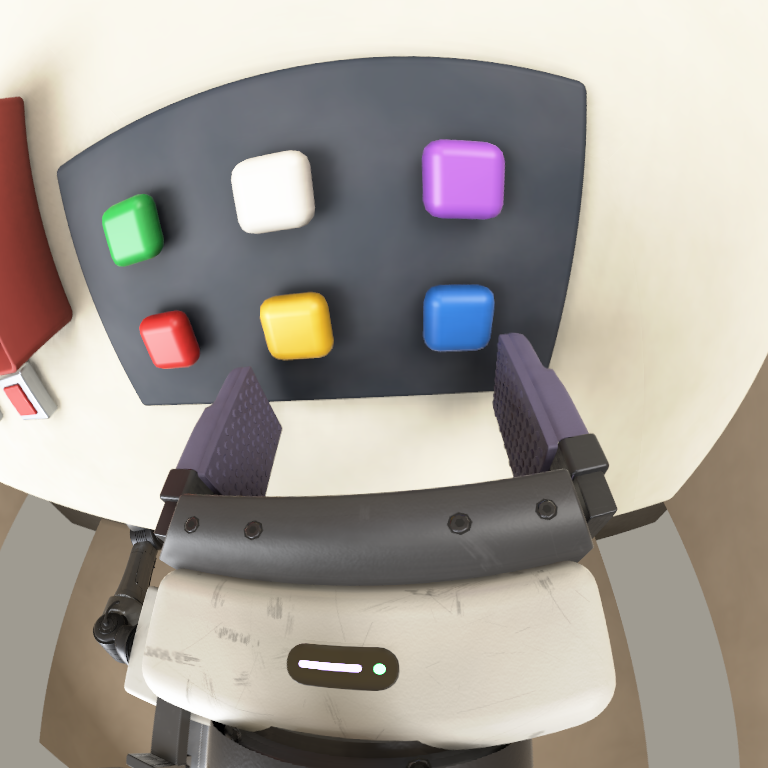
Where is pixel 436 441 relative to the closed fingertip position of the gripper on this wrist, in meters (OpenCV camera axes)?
(0.033, 0.032, 0.054)

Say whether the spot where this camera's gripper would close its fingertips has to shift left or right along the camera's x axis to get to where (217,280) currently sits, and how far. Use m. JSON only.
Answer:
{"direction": "left", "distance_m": 0.062}

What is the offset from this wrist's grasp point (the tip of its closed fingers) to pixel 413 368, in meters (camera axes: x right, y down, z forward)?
(0.015, -0.008, 0.010)

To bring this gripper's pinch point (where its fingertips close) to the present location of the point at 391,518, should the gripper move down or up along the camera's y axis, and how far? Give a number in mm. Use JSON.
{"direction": "down", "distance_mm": 25}

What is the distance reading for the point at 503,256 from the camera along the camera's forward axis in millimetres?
110

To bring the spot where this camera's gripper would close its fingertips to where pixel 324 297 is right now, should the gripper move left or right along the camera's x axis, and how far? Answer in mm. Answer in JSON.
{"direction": "left", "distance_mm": 20}

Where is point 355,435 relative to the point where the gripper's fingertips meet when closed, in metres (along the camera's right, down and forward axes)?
(-0.013, 0.027, 0.050)

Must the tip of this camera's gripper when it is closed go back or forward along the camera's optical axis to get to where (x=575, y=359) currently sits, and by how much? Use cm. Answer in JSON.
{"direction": "forward", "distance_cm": 1.9}

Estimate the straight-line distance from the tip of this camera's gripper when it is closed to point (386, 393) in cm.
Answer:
1.9

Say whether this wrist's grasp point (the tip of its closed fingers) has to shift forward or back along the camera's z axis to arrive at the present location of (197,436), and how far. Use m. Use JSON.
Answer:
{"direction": "back", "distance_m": 0.035}

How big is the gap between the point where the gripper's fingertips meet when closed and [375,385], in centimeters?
1.6

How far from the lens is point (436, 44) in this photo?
0.225 ft

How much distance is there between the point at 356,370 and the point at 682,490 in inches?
68.20

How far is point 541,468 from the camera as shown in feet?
0.267

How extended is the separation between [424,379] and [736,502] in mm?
1537

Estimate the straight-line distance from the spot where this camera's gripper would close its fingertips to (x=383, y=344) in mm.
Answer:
18

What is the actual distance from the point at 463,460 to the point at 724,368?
21.9cm

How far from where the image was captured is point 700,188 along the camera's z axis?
8.6cm

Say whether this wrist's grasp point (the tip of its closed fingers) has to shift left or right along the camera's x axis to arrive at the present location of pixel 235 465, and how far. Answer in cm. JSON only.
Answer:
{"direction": "left", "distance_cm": 4.8}

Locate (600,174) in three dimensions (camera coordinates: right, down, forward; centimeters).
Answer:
(8.7, -8.4, 9.4)
